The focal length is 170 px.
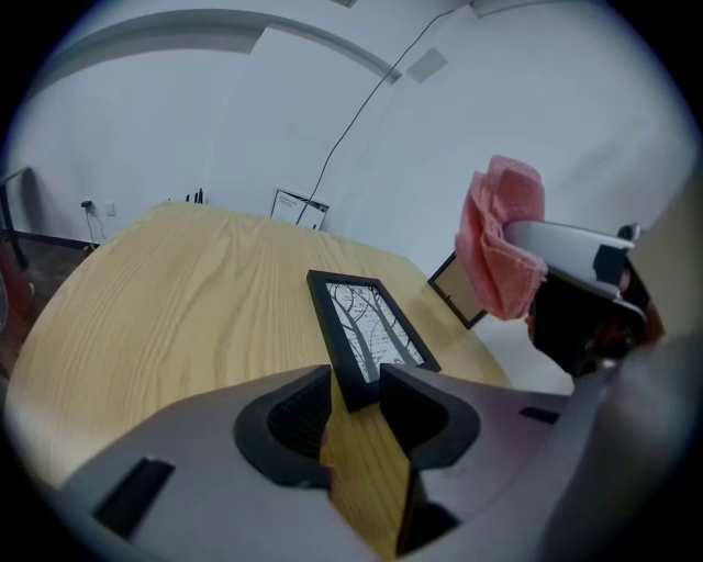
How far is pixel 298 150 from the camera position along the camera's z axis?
2.151 feet

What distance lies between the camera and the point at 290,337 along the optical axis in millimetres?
134

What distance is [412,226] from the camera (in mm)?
493

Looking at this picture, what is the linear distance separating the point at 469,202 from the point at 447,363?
198mm

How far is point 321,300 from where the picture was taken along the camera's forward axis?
0.568ft

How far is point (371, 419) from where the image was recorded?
105mm

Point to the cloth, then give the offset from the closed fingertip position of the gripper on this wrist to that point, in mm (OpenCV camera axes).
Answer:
[500,254], offset (82, -70, -29)

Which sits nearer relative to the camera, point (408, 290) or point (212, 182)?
point (408, 290)

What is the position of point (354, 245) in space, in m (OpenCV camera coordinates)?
(0.003, -0.083, 0.375)

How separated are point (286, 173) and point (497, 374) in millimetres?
1044

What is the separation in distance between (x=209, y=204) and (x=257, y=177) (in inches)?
12.15

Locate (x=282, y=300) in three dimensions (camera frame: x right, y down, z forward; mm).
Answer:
(-72, 20, 162)

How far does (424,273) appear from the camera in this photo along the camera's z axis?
0.440 metres

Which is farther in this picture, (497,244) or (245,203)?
(245,203)

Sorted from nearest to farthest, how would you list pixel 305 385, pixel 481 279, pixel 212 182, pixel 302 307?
pixel 305 385, pixel 481 279, pixel 302 307, pixel 212 182

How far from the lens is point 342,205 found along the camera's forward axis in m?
0.873

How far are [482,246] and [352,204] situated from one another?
0.862 meters

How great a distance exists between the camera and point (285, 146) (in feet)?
2.051
